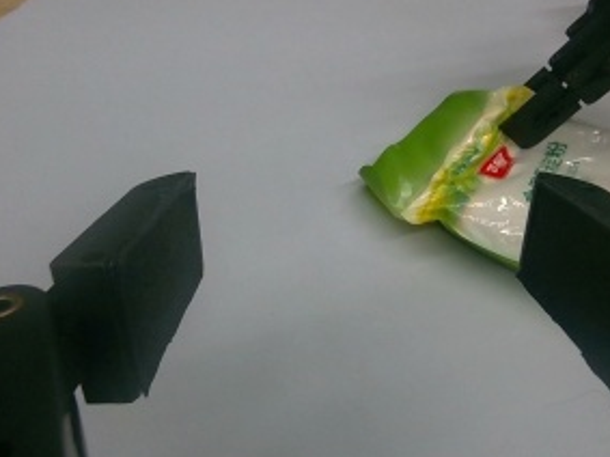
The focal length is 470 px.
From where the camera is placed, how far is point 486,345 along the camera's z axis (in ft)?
0.70

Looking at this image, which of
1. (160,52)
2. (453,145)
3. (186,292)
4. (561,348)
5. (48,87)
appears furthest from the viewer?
(160,52)

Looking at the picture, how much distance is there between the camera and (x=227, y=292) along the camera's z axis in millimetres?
220

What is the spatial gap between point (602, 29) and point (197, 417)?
280mm

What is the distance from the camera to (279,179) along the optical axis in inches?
10.55

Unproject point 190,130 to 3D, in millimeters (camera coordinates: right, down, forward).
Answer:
(-68, -59, 286)

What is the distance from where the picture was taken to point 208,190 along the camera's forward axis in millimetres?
258

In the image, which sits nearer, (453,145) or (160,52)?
(453,145)

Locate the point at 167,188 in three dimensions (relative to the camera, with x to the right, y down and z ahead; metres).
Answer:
(-0.028, -0.008, 0.098)

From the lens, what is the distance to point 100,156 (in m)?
0.27

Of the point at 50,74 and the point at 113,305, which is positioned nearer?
the point at 113,305

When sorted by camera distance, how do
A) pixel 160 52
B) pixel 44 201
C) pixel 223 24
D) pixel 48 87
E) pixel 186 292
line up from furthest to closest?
pixel 223 24, pixel 160 52, pixel 48 87, pixel 44 201, pixel 186 292

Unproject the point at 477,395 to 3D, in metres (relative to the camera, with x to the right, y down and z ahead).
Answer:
(0.075, 0.073, 0.199)

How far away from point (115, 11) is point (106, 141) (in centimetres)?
14.6

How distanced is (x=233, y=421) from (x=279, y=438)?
19mm

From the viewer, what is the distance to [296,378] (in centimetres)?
19.8

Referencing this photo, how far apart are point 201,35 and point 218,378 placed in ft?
0.86

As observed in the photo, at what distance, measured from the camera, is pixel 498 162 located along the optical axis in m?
0.26

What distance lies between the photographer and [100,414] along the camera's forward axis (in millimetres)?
184

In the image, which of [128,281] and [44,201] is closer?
[128,281]

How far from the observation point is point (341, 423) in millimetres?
188

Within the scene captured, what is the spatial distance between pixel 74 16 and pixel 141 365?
14.05 inches

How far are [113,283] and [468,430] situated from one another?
0.17 m
